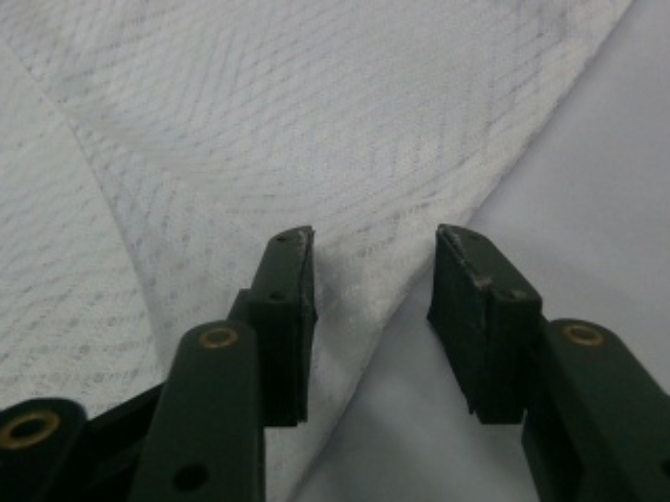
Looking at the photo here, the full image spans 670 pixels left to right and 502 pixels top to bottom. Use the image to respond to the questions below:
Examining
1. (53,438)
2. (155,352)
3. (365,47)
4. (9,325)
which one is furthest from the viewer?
(365,47)

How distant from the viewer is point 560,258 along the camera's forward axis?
0.108 m

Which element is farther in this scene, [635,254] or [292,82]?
[292,82]

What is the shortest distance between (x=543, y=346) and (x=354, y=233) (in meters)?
0.049

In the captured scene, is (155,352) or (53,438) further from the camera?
(155,352)

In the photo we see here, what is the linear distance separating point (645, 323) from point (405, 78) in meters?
0.093

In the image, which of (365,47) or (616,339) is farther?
(365,47)

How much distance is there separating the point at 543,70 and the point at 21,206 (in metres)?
0.166

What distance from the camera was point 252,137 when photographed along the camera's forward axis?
0.146 m

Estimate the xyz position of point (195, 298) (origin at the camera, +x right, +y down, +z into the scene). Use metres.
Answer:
(-0.032, 0.011, 0.107)

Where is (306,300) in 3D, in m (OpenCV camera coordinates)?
(-0.005, 0.009, 0.081)

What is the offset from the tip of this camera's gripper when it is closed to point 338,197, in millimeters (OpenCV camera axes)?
(-11, -21, 9)

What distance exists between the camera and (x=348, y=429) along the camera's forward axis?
0.351 ft

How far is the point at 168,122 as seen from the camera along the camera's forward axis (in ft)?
0.519

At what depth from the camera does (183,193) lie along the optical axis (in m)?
0.124

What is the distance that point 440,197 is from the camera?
0.102 meters

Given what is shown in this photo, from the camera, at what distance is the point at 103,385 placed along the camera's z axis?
0.104m

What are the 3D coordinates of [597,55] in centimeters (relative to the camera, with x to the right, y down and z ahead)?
(7.4, -5.5, 12.4)

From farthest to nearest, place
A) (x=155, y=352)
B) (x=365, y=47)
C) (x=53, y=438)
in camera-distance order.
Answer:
(x=365, y=47) → (x=155, y=352) → (x=53, y=438)

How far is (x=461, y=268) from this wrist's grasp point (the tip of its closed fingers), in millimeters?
35

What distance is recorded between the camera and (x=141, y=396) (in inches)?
2.58

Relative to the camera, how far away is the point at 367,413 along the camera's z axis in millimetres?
107

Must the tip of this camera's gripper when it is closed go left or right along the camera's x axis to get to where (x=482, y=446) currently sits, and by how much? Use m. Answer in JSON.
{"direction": "right", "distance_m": 0.020}

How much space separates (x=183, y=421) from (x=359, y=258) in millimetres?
55

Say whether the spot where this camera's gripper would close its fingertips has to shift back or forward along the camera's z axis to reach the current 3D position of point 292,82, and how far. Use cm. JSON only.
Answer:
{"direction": "forward", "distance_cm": 3.6}

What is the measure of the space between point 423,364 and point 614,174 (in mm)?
68
